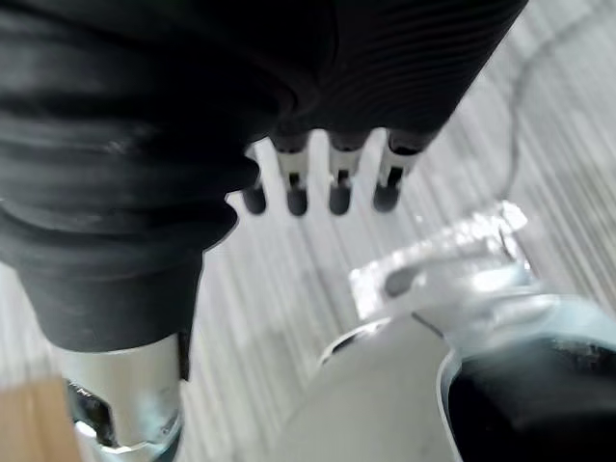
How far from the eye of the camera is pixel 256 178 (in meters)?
0.065

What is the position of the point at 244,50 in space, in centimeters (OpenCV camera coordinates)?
(-1.0, -2.8, 4.7)

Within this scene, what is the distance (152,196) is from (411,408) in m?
0.163

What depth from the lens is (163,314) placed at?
0.061 metres

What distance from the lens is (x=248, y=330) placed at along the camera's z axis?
64.4 cm

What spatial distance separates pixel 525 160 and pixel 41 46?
2.386 ft

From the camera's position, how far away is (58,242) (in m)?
0.048

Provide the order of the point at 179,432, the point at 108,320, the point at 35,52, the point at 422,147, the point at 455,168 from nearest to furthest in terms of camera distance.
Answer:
the point at 35,52 < the point at 108,320 < the point at 179,432 < the point at 422,147 < the point at 455,168

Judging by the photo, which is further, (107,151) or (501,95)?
(501,95)

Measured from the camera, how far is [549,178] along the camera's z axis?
0.574 meters

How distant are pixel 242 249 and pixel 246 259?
0.026 meters

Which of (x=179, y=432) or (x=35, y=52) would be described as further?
(x=179, y=432)

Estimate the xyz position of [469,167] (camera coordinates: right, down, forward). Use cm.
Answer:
(32.6, -12.7, 60.1)

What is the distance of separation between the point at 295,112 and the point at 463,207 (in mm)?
601

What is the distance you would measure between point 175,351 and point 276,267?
1.941 feet

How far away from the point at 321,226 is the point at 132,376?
1.924ft

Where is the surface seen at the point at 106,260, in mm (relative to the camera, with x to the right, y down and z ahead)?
(-35, 5, 49)

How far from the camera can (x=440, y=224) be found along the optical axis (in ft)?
1.929

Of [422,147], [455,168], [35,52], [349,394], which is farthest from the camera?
[455,168]

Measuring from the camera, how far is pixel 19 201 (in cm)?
4.5

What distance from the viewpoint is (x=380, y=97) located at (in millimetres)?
74

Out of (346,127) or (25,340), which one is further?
(25,340)

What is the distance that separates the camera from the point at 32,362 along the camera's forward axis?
79.9cm
